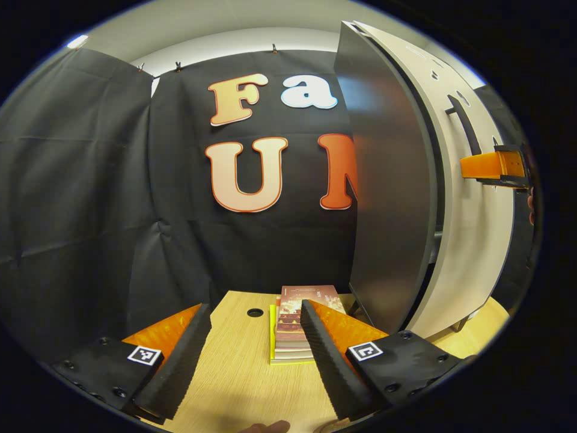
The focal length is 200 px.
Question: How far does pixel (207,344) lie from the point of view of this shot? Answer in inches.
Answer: About 14.9 inches.

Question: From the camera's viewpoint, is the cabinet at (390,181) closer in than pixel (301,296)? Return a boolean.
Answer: True

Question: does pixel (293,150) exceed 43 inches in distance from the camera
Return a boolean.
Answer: False

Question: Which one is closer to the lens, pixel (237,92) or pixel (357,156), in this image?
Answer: Pixel (357,156).

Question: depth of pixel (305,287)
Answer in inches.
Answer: About 21.8 inches.

